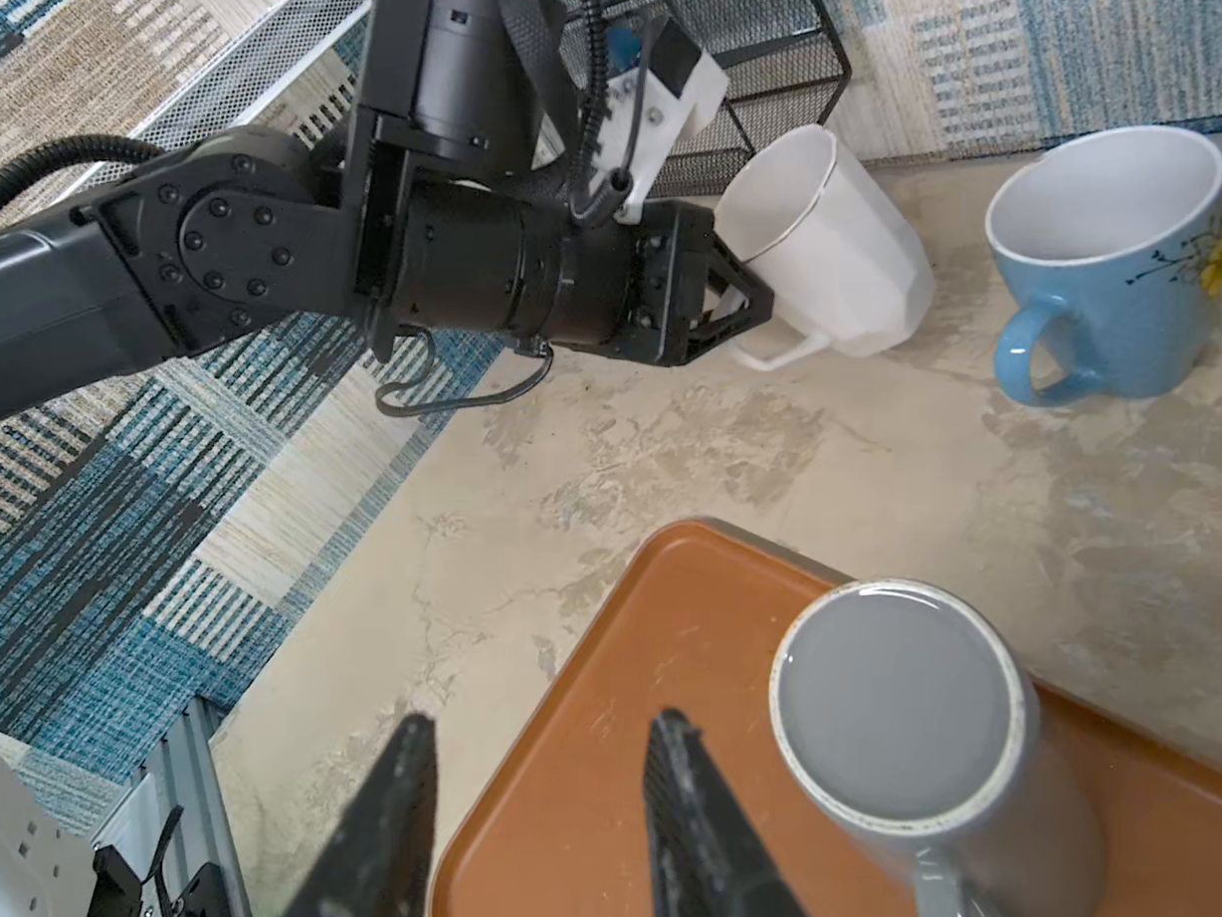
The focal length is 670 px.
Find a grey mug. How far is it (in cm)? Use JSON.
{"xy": [901, 706], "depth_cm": 20.9}
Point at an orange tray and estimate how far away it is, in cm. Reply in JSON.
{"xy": [580, 819], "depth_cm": 37.0}
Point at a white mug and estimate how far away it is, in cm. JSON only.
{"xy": [825, 248], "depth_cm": 33.5}
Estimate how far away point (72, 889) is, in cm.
37.1
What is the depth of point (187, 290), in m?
0.228
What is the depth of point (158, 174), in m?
0.214
